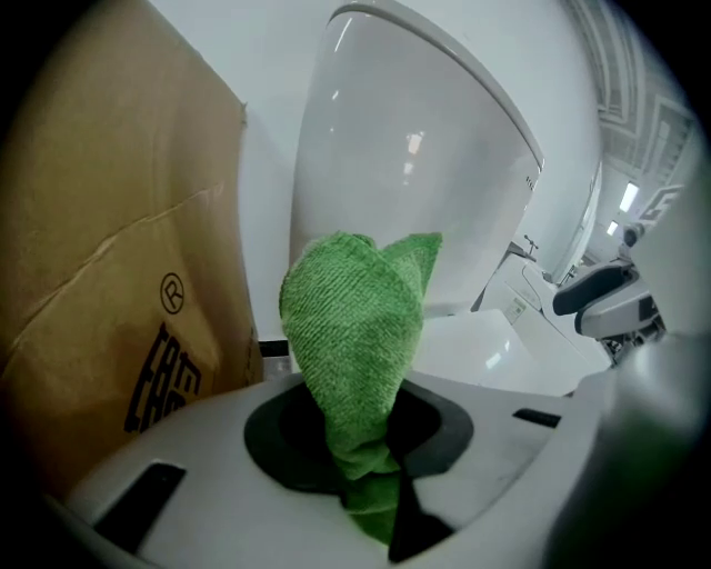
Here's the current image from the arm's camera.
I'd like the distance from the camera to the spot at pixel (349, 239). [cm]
Approximately 6.4 centimetres
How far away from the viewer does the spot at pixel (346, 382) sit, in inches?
Approximately 2.3 inches
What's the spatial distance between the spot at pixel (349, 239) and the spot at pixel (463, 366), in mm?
Approximately 182 millimetres
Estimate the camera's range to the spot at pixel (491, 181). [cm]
Approximately 15.0 centimetres
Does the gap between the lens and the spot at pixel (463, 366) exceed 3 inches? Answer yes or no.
Yes
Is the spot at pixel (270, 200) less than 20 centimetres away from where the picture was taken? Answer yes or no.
No
